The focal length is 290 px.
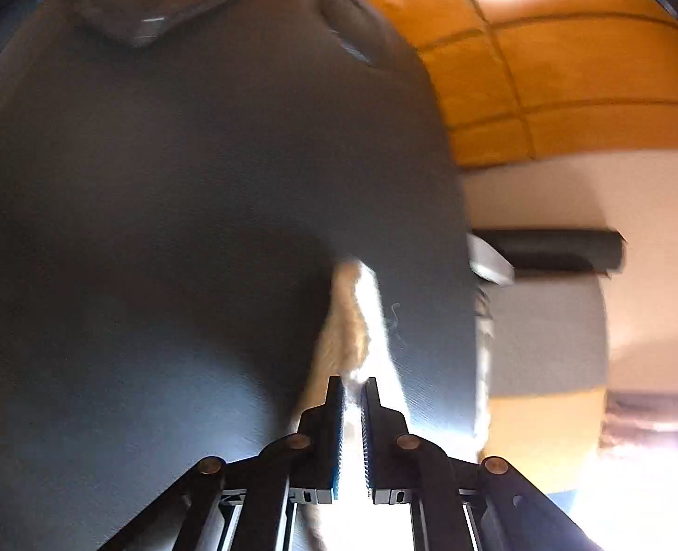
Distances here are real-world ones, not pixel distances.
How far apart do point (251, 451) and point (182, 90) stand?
0.178 meters

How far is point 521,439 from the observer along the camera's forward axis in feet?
2.238

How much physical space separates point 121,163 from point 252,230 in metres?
0.071

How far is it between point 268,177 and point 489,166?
1.207 m

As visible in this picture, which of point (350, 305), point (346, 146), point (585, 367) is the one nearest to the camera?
point (350, 305)

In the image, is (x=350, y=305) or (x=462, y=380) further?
(x=462, y=380)

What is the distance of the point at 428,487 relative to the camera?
5.2cm

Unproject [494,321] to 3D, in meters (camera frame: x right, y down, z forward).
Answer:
(0.482, 0.134, 0.793)

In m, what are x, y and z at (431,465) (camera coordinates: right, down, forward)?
(0.024, 0.048, 0.059)

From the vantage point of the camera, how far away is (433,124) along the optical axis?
14.86 inches

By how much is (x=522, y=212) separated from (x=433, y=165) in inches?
35.07

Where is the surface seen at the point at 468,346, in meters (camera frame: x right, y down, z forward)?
(0.176, 0.093, 0.354)

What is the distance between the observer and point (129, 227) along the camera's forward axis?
88 millimetres

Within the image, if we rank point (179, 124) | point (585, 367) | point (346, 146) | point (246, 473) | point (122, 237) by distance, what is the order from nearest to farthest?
point (246, 473)
point (122, 237)
point (179, 124)
point (346, 146)
point (585, 367)

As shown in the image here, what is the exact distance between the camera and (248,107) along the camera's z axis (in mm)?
137

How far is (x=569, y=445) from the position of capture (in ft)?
1.946

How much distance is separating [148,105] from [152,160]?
0.101 feet

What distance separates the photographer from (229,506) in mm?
53

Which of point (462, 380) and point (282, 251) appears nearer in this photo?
point (282, 251)

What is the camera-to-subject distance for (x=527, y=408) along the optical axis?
694 mm

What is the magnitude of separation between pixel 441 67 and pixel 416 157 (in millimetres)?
518

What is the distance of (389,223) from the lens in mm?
227
